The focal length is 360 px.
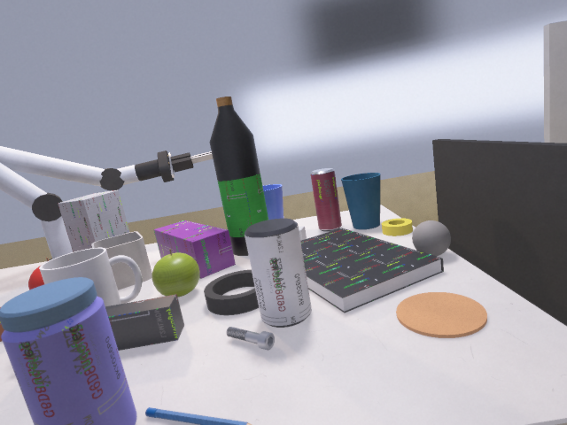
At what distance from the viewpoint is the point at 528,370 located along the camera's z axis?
0.306 metres

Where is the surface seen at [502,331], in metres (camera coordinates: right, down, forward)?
(0.220, 0.119, 0.361)

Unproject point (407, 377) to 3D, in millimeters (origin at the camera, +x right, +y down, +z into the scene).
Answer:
(111, 147, 321)

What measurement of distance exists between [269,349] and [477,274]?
299 millimetres

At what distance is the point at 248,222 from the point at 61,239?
0.433 metres

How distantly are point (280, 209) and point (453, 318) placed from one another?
0.480 metres

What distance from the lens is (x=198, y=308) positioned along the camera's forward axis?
0.528m

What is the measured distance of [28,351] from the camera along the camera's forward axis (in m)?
0.254

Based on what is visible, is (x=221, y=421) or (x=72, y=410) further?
(x=221, y=421)

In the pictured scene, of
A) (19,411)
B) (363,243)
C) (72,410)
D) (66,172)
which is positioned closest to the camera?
(72,410)

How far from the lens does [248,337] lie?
407 millimetres

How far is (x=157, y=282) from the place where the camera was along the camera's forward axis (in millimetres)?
553

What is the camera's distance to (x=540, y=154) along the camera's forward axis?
558mm

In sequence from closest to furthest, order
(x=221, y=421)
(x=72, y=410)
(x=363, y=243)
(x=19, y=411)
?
1. (x=72, y=410)
2. (x=221, y=421)
3. (x=19, y=411)
4. (x=363, y=243)

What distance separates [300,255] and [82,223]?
0.502 meters

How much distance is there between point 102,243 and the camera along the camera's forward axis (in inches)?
28.33

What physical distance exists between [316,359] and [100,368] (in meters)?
0.198

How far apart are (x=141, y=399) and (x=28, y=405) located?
10.5 centimetres

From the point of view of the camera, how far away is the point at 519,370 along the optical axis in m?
0.307

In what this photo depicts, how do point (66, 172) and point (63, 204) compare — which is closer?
point (63, 204)

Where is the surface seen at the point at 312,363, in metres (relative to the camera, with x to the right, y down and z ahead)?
(0.029, 0.152, 0.362)

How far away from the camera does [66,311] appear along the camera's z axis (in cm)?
26.3
